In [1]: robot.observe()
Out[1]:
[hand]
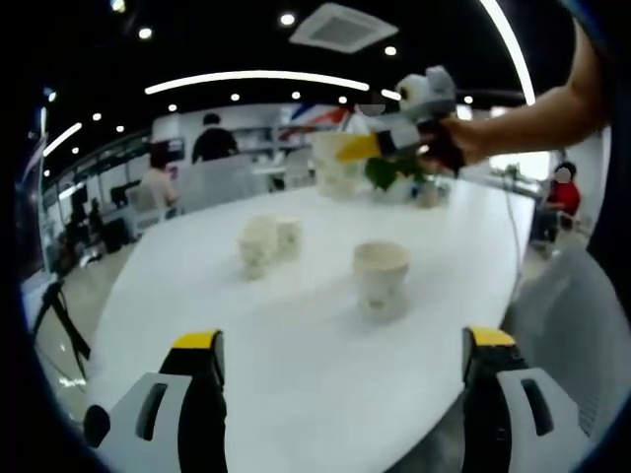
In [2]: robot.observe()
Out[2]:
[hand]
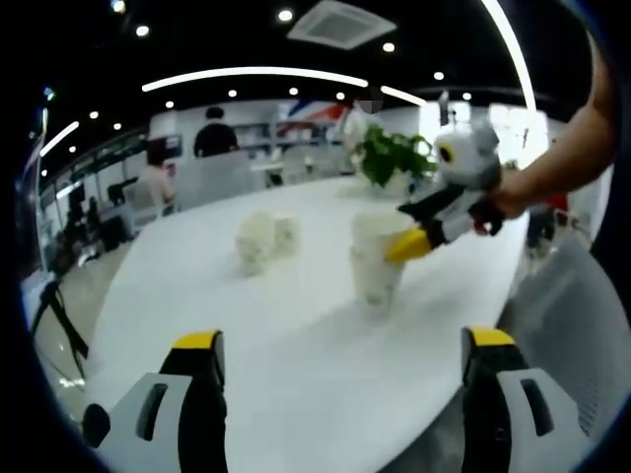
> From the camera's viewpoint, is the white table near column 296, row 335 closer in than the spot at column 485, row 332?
no
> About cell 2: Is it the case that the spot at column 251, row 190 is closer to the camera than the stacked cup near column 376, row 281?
no
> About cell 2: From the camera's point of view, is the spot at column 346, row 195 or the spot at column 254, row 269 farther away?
The more distant is the spot at column 346, row 195.
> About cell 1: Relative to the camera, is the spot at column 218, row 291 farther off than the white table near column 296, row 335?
yes
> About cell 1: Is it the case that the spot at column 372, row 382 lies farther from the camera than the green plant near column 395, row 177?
no
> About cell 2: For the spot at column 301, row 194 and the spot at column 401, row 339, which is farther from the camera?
That's the spot at column 301, row 194.
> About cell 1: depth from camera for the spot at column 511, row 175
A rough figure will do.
Somewhere near 110 inches.
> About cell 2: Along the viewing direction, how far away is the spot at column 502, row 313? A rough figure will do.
Around 10 inches.
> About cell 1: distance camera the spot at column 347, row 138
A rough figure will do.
Maybe 9 inches.
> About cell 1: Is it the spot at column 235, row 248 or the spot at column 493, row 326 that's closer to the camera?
The spot at column 493, row 326, by the look of it.
